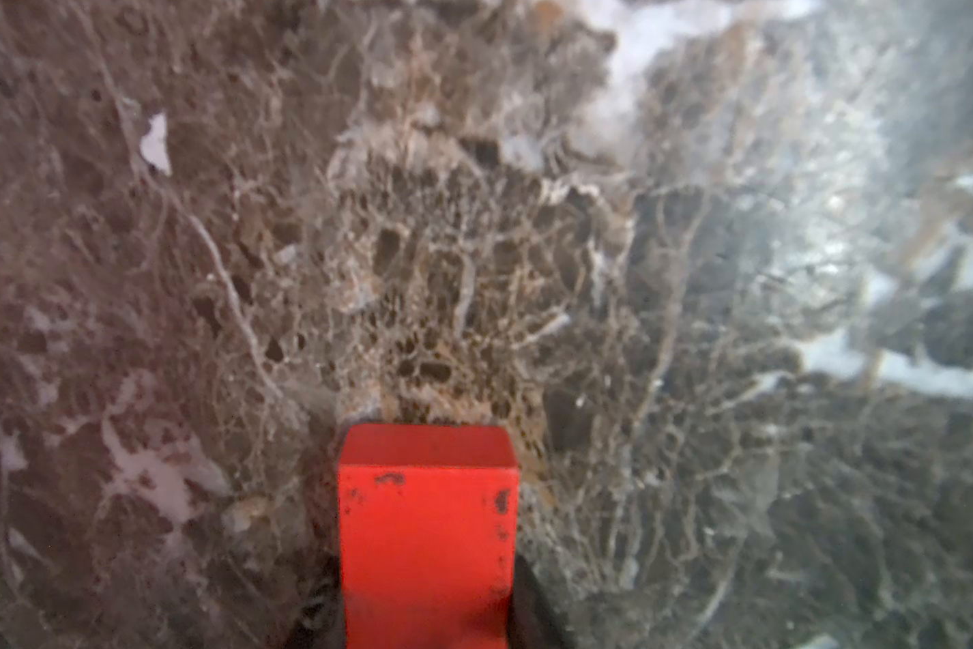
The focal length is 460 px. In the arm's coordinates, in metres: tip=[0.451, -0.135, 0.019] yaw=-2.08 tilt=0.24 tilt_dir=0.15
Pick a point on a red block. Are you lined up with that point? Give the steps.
Red block: at (427, 518)
Where the gripper would land: (428, 579)
Offset right in the picture ~ 0.002 m
Offset up in the picture ~ 0.024 m
Picture right, in the arm's axes = (cos(yaw), sin(yaw)) = (cos(-2.08), sin(-2.08)) = (-0.487, -0.873)
Picture up, in the arm's axes = (-sin(yaw), cos(yaw)) = (0.873, -0.487)
Move = offset right * picture right + offset up * picture up = 0.002 * (-0.487, -0.873) + 0.024 * (0.873, -0.487) = (0.020, -0.013) m
New position = tip + move = (0.451, -0.135) + (0.020, -0.013) = (0.471, -0.148) m
Length of the move = sqrt(0.020**2 + (-0.013)**2) = 0.024 m
Lined up (within 0.02 m)? 0.024 >= 0.02, so no
